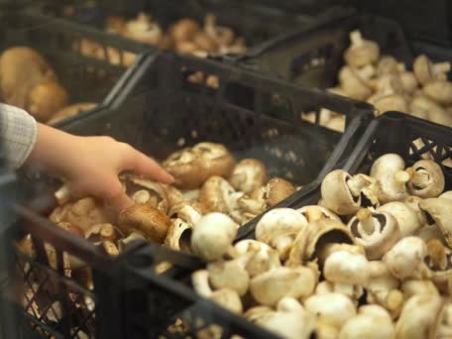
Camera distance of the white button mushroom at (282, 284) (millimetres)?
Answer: 954 mm
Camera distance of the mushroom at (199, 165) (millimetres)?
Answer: 1213 mm
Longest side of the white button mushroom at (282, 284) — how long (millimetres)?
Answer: 56 mm
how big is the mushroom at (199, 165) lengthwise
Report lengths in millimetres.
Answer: 72 mm
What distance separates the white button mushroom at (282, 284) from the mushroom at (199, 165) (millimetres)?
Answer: 284 mm
